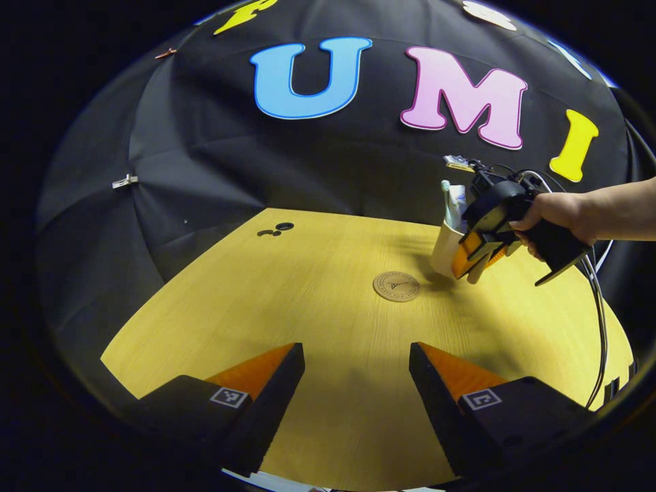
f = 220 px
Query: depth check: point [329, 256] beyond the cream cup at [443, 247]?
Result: yes
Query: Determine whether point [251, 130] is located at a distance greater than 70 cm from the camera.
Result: no
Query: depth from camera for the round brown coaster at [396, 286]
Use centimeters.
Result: 37.6 cm
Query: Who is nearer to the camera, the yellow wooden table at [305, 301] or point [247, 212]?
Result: the yellow wooden table at [305, 301]
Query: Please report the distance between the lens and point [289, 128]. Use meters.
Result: 0.508 m
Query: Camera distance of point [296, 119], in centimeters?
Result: 48.4 cm
